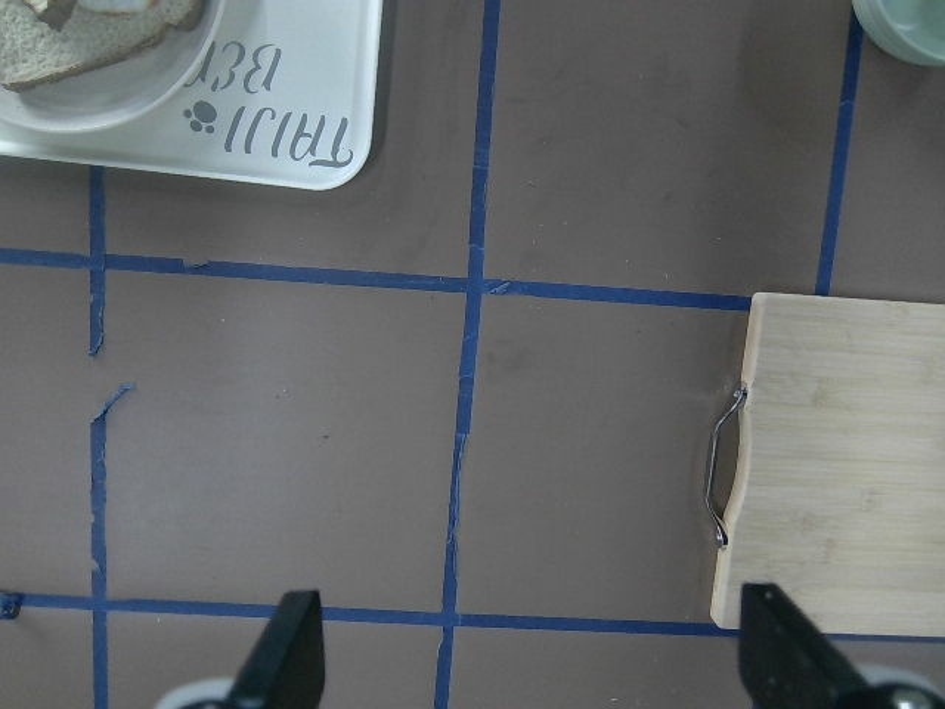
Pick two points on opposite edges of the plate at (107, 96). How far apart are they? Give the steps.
Physical size: about 13.2 cm
Edges: (18, 125), (211, 42)
Size in the image = sqrt((211 - 18)^2 + (125 - 42)^2) = 210 px
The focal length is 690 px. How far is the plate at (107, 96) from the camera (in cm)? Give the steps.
Distance = focal length * physical size / size in the image = 690 * 13.2 / 210 = 43.4 cm
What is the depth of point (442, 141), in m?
0.44
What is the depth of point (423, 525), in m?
0.48
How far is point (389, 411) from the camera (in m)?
0.47
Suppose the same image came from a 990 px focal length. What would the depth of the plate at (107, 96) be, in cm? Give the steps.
Distance = focal length * physical size / size in the image = 990 * 13.2 / 210 = 62.2 cm
